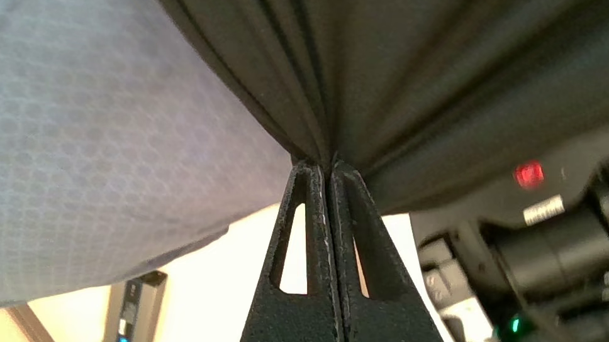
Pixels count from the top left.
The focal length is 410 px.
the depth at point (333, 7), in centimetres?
12
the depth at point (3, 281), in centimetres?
21
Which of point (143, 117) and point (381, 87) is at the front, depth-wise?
point (381, 87)
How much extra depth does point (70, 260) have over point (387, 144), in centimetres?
7
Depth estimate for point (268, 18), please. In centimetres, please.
12
